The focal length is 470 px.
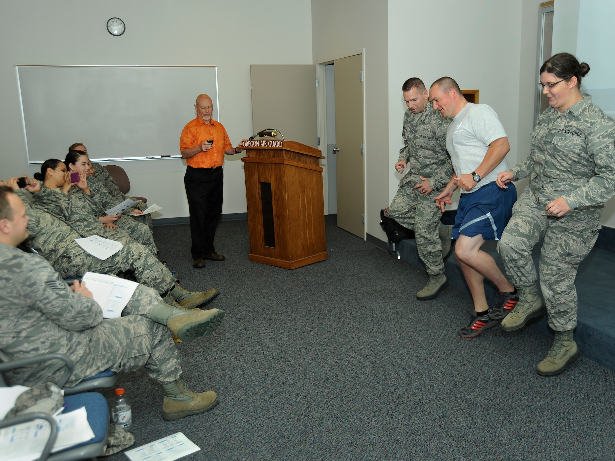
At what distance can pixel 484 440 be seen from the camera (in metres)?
2.02

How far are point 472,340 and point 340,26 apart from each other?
431 centimetres

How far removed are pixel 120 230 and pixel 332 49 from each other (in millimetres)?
3719

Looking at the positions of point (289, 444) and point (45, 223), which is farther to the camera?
point (45, 223)

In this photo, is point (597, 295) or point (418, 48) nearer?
point (597, 295)

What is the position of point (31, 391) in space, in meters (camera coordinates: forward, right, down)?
(1.51, -0.88, 0.52)

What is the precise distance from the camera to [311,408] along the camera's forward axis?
2318mm

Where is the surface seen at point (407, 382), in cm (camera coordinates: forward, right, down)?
(251, 54, 81)

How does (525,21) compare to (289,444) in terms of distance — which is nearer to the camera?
(289,444)

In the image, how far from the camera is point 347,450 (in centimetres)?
201

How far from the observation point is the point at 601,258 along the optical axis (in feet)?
11.9

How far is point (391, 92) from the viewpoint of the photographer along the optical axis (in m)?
4.72

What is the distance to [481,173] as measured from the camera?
2.78 metres

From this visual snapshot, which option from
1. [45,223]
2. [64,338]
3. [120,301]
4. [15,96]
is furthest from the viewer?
[15,96]

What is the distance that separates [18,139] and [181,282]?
369 centimetres

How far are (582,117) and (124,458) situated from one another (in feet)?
8.63

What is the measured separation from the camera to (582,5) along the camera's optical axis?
3.62m

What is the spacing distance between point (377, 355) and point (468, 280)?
77 centimetres

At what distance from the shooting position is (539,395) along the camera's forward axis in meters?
2.33

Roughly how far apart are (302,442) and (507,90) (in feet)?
14.1

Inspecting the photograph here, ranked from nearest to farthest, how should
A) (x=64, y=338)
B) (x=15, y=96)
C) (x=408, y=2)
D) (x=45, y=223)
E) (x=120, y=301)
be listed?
(x=64, y=338) < (x=120, y=301) < (x=45, y=223) < (x=408, y=2) < (x=15, y=96)

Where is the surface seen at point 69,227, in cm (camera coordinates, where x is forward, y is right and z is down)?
(309, -155, -2)

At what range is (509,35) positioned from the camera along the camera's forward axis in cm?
486
